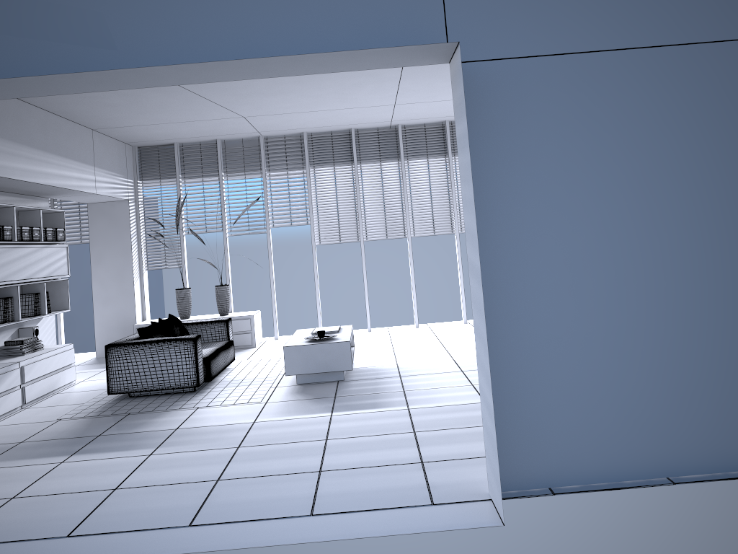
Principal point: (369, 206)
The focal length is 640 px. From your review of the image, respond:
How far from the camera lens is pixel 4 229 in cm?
656

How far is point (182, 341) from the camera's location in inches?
241

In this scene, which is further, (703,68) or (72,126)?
(72,126)

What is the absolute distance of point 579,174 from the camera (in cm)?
332

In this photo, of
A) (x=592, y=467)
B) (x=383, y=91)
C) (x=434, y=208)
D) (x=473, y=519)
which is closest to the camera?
(x=473, y=519)

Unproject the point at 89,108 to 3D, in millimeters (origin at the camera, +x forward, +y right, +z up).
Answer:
(7061, -3104, 1085)

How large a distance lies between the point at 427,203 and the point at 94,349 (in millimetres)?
12218

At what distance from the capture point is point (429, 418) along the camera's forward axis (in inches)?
183

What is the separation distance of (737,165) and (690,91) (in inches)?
18.0

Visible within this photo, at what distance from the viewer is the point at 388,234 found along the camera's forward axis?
9.62 metres

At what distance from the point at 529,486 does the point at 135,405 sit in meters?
3.97

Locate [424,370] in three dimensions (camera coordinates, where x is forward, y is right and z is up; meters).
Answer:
(6.35, 0.55, -1.64)

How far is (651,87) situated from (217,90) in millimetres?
4637

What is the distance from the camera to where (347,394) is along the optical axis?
18.3 ft

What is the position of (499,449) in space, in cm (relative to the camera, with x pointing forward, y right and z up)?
(324, 67, -124)

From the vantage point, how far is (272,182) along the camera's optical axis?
9.65 meters

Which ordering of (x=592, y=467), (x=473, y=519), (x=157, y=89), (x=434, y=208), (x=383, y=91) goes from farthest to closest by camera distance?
(x=434, y=208)
(x=383, y=91)
(x=157, y=89)
(x=592, y=467)
(x=473, y=519)

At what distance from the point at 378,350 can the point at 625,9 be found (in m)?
5.30

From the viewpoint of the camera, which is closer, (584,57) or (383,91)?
(584,57)

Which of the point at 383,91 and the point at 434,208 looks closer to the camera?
the point at 383,91

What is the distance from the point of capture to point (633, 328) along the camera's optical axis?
10.7 feet

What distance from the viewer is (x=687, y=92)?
11.0 ft

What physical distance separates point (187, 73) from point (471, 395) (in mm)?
3480
